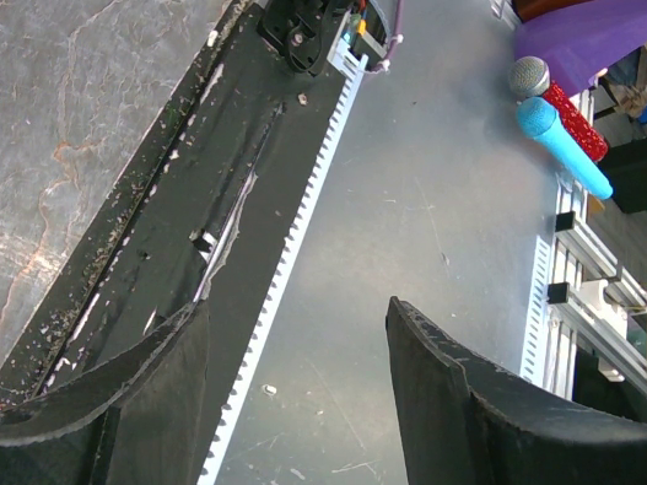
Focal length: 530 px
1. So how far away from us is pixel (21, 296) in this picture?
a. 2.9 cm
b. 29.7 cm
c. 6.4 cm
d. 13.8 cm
b
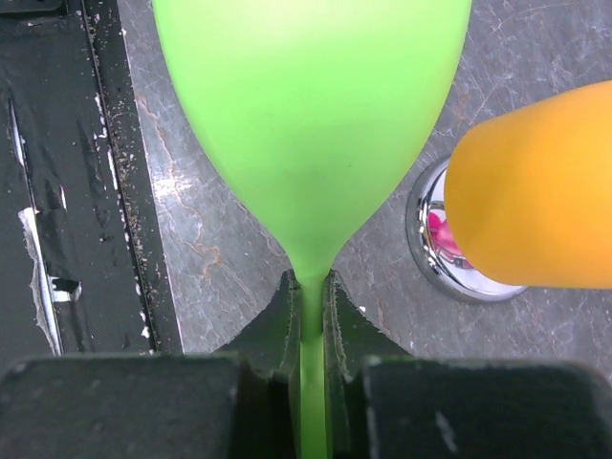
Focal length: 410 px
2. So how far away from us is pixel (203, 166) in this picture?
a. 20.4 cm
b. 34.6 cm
b
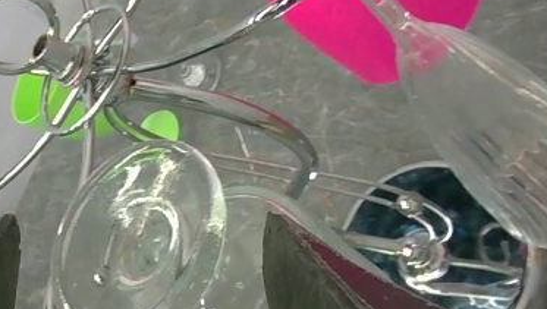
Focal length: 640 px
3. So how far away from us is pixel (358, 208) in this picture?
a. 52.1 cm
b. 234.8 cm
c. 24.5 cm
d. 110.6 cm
a
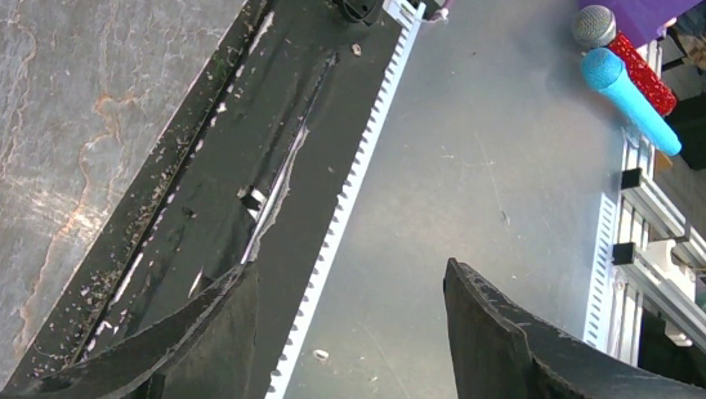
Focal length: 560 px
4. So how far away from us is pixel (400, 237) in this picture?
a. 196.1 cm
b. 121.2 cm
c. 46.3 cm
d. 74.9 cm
c
